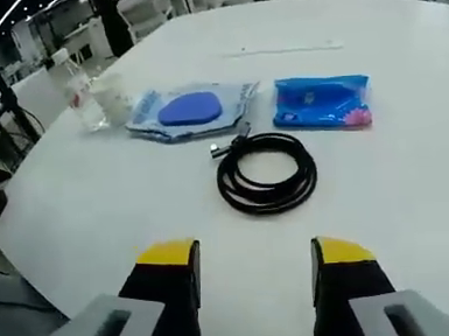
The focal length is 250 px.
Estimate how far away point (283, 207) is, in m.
0.23
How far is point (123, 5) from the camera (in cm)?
231.1
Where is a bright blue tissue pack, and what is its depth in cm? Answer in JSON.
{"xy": [308, 100], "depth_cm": 33.2}
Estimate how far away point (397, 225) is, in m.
0.19
